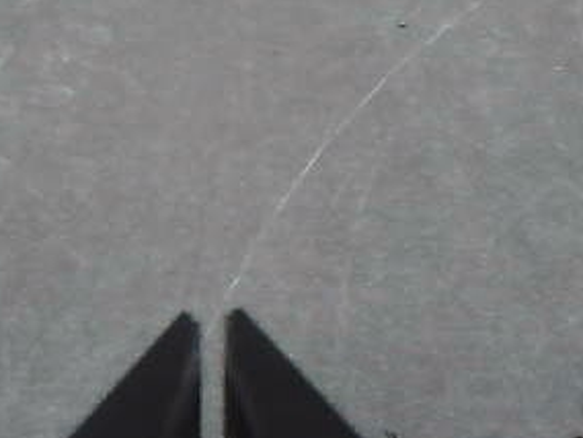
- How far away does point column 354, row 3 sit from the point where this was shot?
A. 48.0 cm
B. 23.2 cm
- A. 48.0 cm
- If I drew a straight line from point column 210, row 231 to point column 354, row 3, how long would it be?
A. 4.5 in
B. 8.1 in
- B. 8.1 in
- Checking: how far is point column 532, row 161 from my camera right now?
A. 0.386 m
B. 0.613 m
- A. 0.386 m
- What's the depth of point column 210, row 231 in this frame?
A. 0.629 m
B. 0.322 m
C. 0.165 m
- B. 0.322 m
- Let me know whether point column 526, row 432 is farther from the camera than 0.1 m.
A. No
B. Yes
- B. Yes
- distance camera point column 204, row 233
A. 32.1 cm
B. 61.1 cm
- A. 32.1 cm
